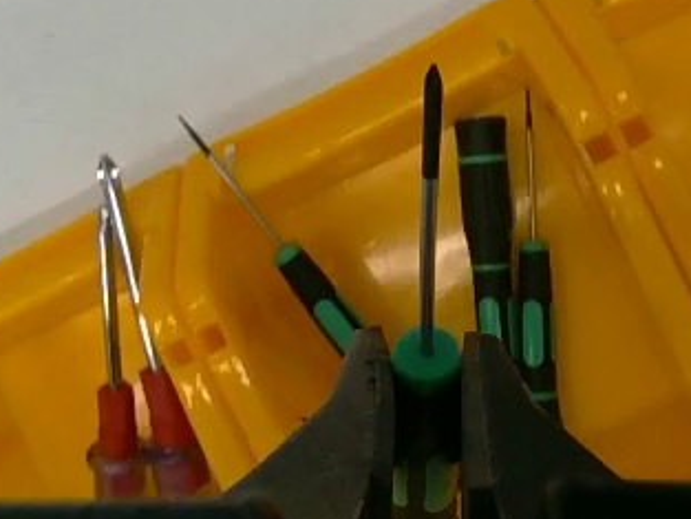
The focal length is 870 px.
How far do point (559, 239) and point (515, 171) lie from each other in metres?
0.027

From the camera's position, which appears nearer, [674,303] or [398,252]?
[674,303]

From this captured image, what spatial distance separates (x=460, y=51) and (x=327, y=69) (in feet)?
0.206

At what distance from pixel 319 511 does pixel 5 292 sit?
233 mm

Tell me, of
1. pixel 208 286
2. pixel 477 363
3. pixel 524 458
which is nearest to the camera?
pixel 524 458

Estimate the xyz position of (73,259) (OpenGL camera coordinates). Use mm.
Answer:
(-83, 0, -279)

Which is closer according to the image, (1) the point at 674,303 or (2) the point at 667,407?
(1) the point at 674,303

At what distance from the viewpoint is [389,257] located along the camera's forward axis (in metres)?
0.294

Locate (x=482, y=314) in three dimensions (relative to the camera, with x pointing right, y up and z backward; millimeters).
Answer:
(43, -17, -271)

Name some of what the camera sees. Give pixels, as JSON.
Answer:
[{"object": "green-handled screwdriver", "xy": [431, 182]}]

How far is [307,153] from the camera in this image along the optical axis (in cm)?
26.0

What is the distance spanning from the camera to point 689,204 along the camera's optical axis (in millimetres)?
201

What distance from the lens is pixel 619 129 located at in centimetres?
20.4

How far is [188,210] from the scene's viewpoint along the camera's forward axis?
25.3 cm

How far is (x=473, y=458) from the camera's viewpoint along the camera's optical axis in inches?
3.83

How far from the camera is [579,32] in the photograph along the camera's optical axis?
0.218m

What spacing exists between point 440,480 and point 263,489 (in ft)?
0.158

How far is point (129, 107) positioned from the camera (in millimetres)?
311
